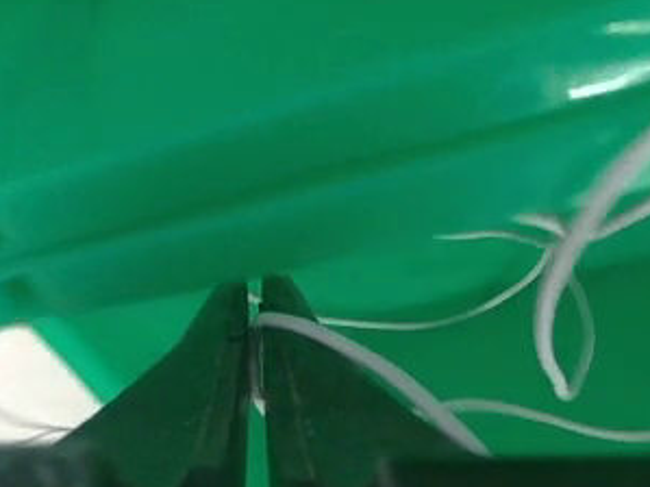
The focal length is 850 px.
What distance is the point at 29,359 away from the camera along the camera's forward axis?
256 millimetres

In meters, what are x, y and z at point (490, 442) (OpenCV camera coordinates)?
(0.036, 0.043, 0.191)

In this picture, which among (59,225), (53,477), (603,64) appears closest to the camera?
(53,477)

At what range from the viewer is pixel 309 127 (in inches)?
3.46

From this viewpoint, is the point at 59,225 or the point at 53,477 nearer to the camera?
the point at 53,477

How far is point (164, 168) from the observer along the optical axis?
0.305ft

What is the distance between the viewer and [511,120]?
0.085 metres

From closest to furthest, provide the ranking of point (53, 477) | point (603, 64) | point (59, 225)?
1. point (53, 477)
2. point (603, 64)
3. point (59, 225)

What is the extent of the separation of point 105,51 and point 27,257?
29 mm

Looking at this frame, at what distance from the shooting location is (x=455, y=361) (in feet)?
0.678

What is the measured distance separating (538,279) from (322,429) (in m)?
0.132

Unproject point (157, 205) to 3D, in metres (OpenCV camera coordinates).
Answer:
(-0.019, -0.004, 0.097)

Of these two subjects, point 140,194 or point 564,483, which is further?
point 140,194

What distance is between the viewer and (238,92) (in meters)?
0.090

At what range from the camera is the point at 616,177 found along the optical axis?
8.5 centimetres

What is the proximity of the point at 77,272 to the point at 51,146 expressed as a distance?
16 mm

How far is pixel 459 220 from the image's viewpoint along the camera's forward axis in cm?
9.5

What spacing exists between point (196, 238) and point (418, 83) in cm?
3.3

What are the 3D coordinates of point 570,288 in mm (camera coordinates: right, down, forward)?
(57, 10, 204)

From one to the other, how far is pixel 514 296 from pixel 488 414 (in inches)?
1.18

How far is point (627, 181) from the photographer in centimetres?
8.5

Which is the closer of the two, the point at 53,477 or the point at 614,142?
the point at 53,477

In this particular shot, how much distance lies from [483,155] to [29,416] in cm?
23.2
